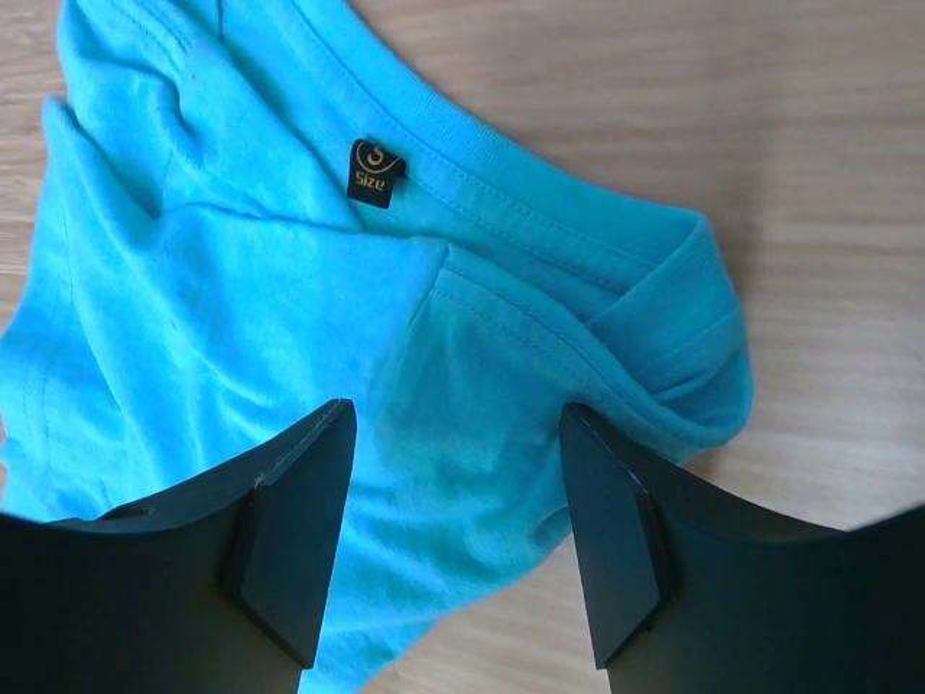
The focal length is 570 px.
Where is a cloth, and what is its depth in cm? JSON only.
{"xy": [213, 295], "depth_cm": 18.7}
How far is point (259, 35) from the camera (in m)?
0.167
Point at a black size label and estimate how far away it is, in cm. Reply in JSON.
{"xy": [377, 166], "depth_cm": 15.3}
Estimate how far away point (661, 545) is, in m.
0.076
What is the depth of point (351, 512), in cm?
17.6
